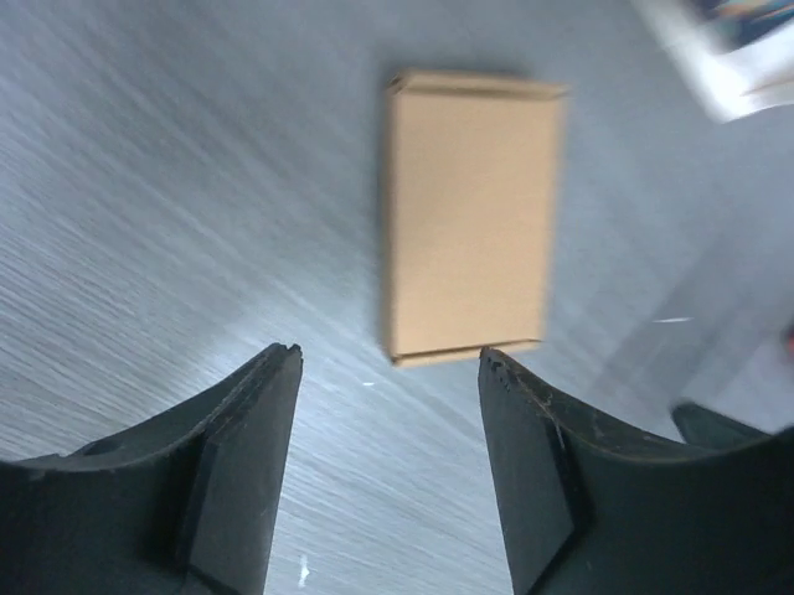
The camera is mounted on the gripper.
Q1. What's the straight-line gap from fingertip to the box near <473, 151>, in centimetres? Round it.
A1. 12 centimetres.

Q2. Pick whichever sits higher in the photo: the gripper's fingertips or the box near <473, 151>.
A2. The box near <473, 151>.

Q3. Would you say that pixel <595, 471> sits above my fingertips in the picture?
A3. No.

